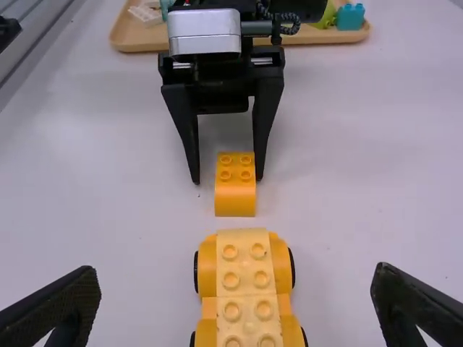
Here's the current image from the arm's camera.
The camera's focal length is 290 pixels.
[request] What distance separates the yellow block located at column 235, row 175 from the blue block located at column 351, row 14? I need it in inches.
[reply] ~13.4 inches.
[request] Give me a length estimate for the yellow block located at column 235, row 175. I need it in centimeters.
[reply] ~5.3 centimeters.
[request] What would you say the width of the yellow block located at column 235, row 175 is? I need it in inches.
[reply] ~1.2 inches.
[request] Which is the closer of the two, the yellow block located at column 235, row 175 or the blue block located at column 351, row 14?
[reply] The yellow block.
